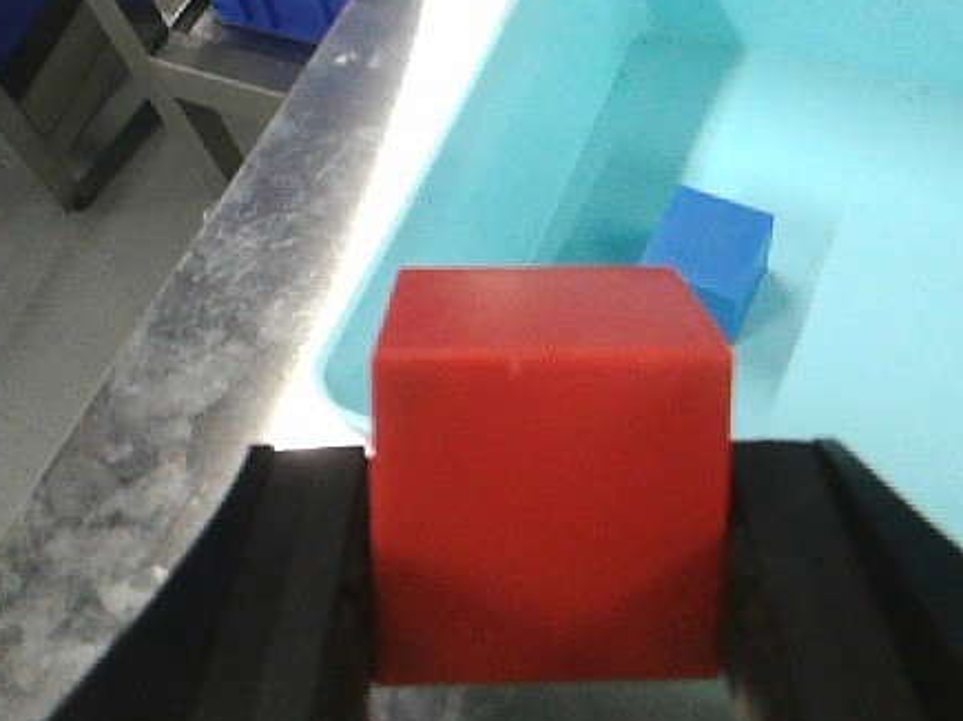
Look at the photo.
Looking at this photo, which side of the red cube seen at (x=552, y=467) holds the small blue cube seen at (x=713, y=253), left or right?
right

If the red cube seen at (x=552, y=467) and the small blue cube seen at (x=713, y=253) traded places, would the small blue cube seen at (x=713, y=253) then be on the right or left of the red cube seen at (x=552, y=467) in the photo?
left

